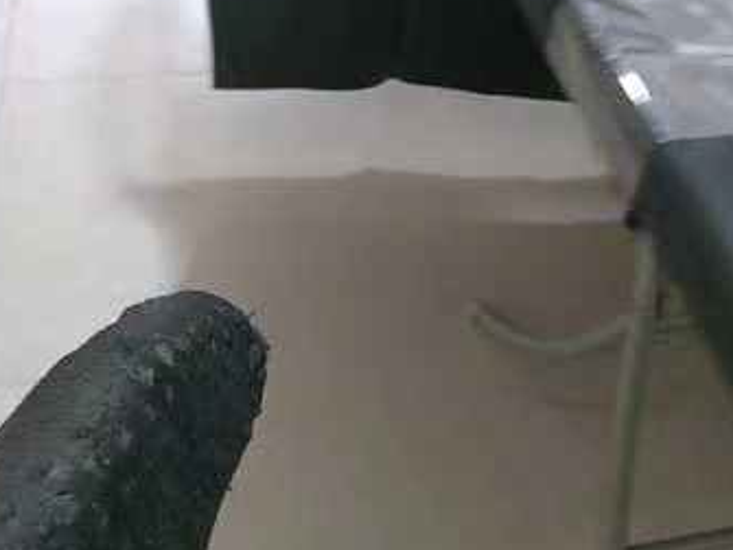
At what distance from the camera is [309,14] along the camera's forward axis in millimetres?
847

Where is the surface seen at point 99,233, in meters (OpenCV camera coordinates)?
(-0.314, -0.050, 1.100)

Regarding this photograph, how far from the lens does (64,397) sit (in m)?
0.07

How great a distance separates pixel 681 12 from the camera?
215mm

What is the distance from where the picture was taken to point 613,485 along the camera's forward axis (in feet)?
2.33

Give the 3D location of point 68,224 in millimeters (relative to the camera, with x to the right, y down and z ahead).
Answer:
(-351, -60, 1106)

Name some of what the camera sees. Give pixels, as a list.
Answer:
- floor (307, 377)

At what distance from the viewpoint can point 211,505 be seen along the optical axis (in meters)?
0.09

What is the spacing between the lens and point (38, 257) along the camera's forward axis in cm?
106.5

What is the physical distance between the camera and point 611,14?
21.4 cm

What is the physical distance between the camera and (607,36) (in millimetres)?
207
